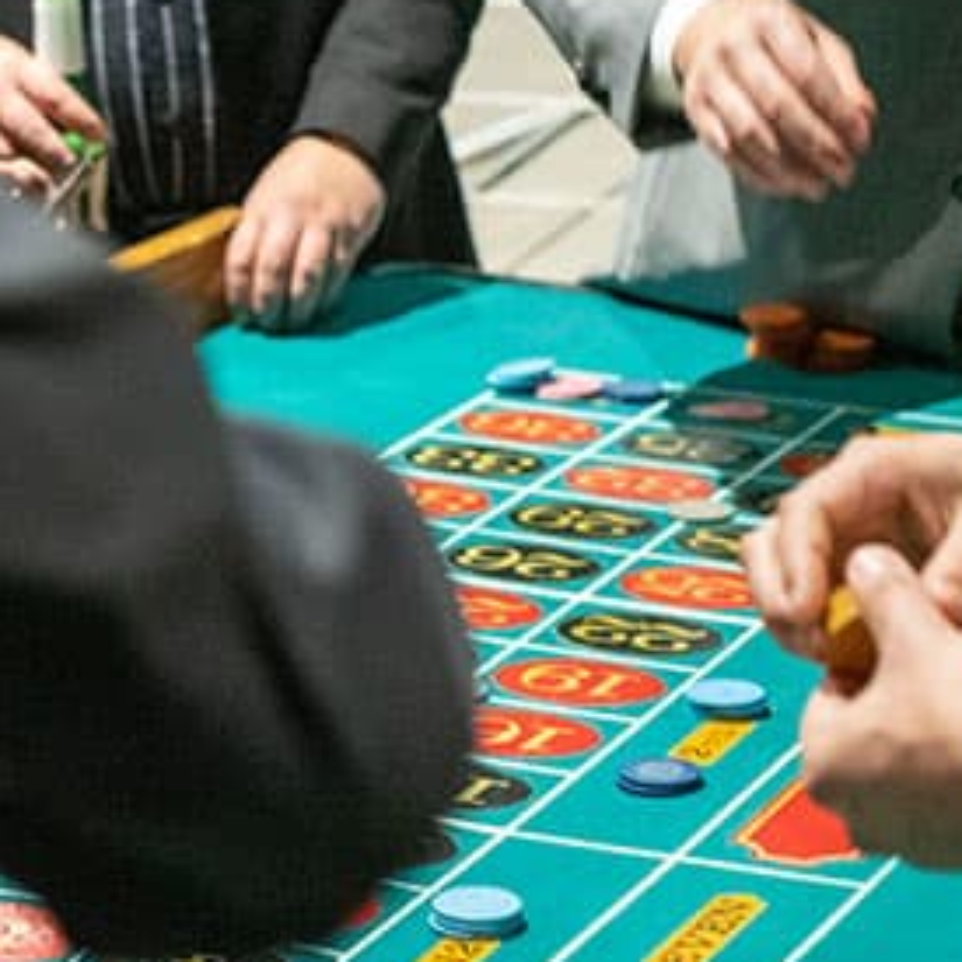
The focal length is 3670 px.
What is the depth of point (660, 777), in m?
2.05
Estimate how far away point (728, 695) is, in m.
2.18
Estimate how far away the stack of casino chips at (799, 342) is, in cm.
290.2
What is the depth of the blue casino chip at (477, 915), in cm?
188.1
